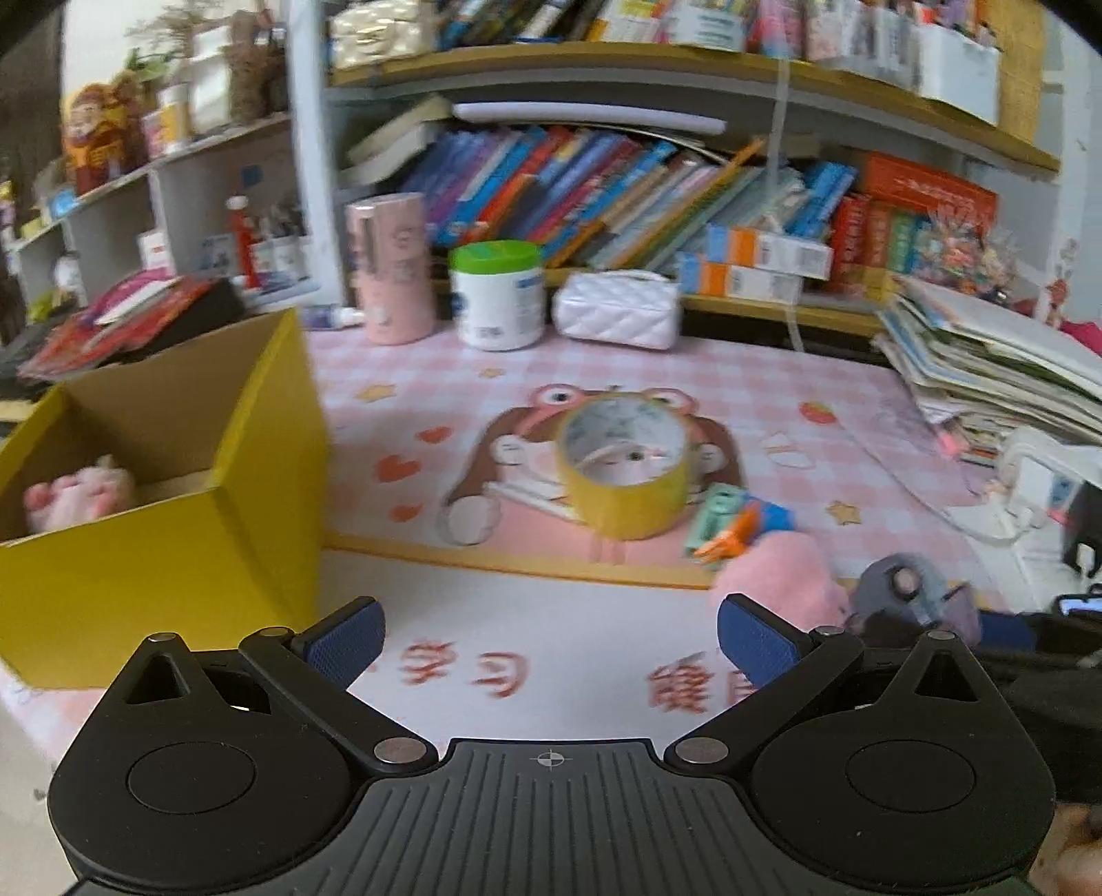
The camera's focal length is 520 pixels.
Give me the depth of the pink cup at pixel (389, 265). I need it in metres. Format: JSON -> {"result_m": 0.501}
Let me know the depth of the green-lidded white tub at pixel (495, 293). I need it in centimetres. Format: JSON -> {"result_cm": 48.9}
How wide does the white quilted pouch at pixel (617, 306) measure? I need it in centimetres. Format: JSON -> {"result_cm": 13.2}
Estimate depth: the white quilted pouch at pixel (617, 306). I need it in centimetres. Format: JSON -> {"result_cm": 50.0}
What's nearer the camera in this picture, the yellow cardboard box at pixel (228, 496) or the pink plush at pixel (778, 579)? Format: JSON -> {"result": "yellow cardboard box"}
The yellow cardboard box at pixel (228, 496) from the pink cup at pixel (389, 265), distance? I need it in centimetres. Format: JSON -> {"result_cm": 40.7}
